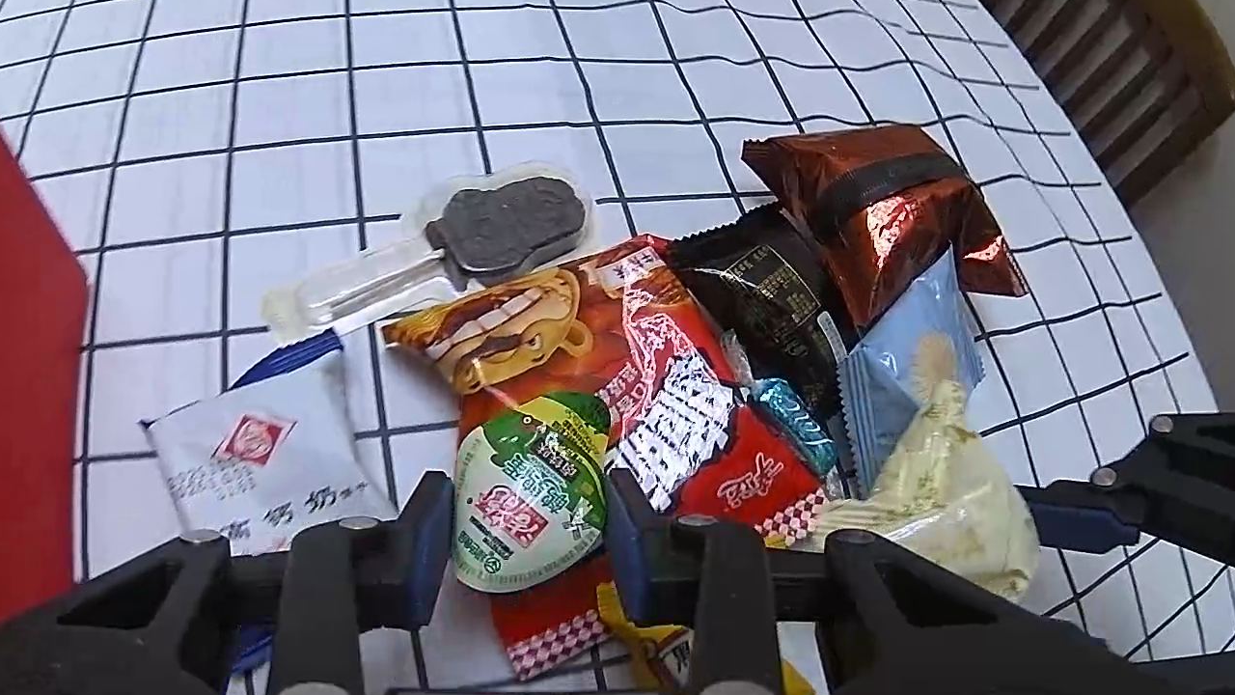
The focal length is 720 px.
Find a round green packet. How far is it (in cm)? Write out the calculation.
Location: (524, 484)
Endpoints: (528, 589), (534, 399)
Apparent size = √((534 - 528)² + (589 - 399)²) = 190 px
Physical size ≈ 3.9 cm
Depth = focal length · physical size / apparent size = 720 · 3.9 / 190 = 14.8 cm
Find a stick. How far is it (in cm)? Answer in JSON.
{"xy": [506, 228], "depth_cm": 23.5}
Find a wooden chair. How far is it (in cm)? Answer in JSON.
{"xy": [1114, 29], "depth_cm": 70.0}
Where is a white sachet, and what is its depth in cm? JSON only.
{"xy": [265, 456], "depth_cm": 17.9}
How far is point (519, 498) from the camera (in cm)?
13.8
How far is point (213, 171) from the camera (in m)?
0.242
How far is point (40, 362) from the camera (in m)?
0.169
